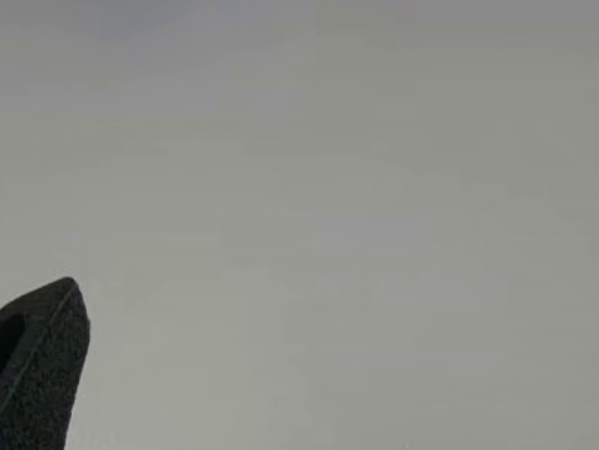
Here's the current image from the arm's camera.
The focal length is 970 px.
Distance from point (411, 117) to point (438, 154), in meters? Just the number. 0.028
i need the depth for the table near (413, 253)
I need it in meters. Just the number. 0.323
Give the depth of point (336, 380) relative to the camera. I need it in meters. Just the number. 0.281
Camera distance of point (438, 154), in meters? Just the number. 0.366
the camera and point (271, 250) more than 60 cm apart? no
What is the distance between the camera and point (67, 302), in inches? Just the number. 4.7
